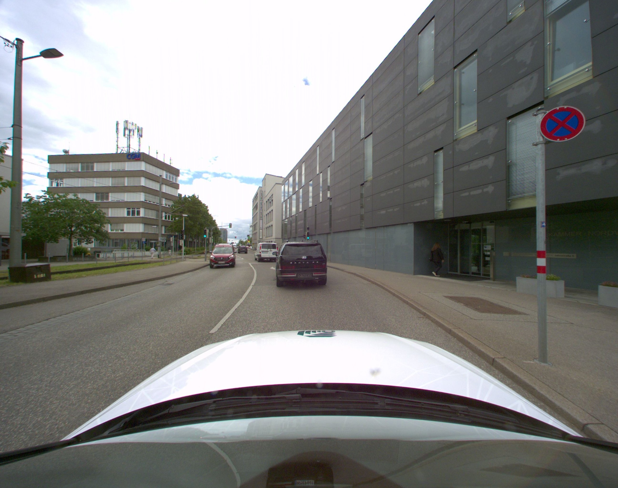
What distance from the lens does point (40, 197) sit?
78.5 ft

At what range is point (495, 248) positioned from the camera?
35.9ft

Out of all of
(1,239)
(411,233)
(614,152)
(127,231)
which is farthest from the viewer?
(127,231)

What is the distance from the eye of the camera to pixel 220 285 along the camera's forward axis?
9325 millimetres

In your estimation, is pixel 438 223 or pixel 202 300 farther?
pixel 438 223

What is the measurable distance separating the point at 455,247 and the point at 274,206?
41.1 m

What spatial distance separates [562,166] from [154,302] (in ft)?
40.6

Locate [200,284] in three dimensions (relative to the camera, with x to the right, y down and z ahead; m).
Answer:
(-4.65, 1.72, 9.56)

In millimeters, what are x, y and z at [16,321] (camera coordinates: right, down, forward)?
(-6506, 1698, 5063)

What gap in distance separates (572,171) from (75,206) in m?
37.7

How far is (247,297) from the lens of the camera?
6.92 metres

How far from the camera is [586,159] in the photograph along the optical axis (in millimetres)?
6270

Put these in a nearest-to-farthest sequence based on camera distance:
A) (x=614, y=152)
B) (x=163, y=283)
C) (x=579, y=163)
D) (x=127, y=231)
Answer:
(x=614, y=152), (x=579, y=163), (x=163, y=283), (x=127, y=231)

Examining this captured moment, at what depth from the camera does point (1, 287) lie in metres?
7.93

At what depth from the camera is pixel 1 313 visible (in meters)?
5.54

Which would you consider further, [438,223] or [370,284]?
[438,223]

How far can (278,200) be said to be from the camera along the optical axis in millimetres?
48346

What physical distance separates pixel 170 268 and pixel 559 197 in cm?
1870

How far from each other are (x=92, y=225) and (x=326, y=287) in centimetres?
3036

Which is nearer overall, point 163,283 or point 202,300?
point 202,300

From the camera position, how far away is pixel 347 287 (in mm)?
8327

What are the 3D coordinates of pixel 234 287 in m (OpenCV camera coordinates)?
(-2.93, 1.66, 8.62)

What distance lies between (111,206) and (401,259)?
201 feet
